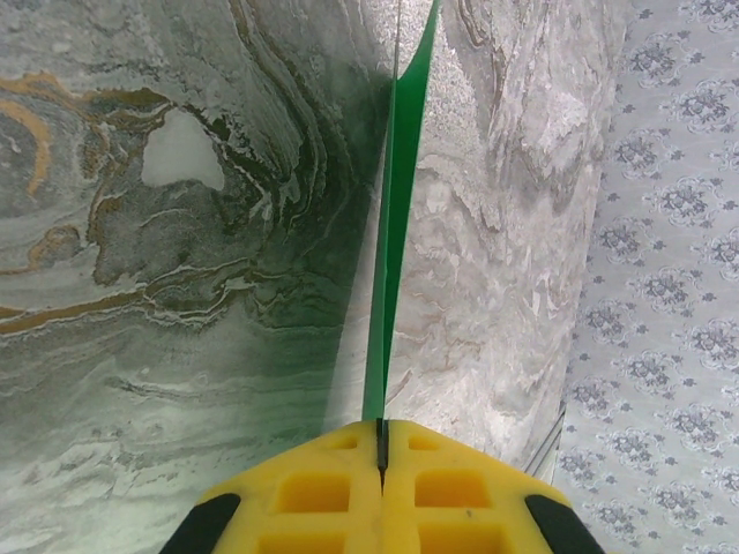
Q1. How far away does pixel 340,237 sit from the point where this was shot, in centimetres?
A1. 16.0

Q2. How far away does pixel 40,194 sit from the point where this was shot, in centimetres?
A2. 8.3

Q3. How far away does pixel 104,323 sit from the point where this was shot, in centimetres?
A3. 9.7

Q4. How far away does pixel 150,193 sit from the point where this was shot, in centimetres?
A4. 10.0

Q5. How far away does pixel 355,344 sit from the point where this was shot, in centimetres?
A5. 17.9

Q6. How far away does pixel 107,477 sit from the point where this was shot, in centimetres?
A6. 10.4

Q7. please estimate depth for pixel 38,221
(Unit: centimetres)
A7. 8.4

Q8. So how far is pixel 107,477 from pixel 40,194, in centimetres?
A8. 6.5

